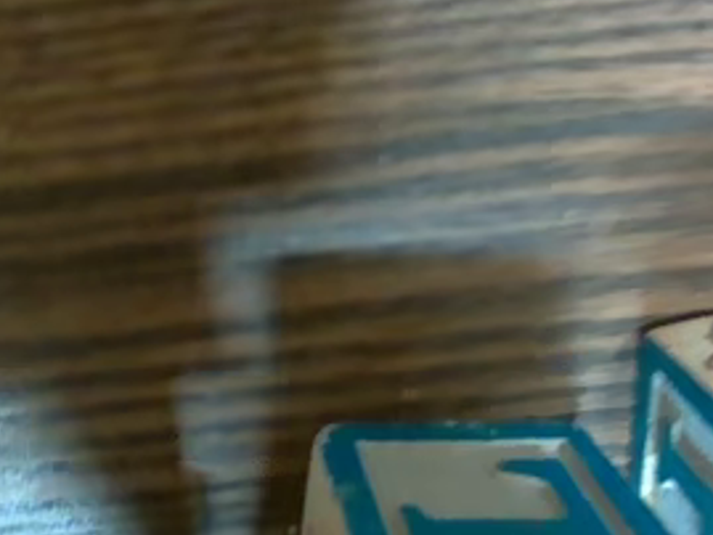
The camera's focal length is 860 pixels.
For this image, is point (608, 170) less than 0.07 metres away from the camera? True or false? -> False.
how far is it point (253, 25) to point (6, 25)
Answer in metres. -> 0.020 metres.
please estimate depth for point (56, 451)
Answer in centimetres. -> 8.5 centimetres.
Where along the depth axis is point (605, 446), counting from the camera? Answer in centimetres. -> 10.1 centimetres.
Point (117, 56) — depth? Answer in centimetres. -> 7.1 centimetres.
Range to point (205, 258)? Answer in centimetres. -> 8.0 centimetres.
